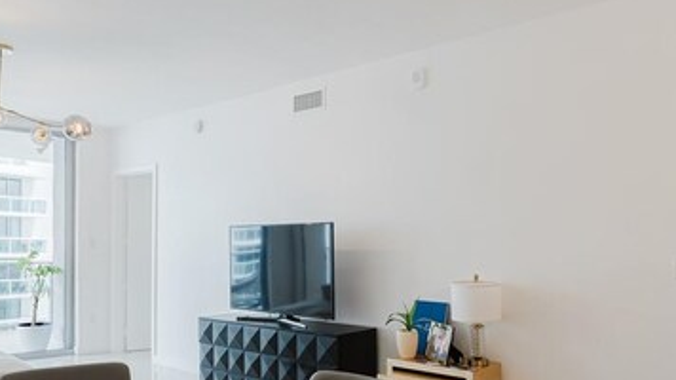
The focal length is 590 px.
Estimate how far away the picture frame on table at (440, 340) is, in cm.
380.3
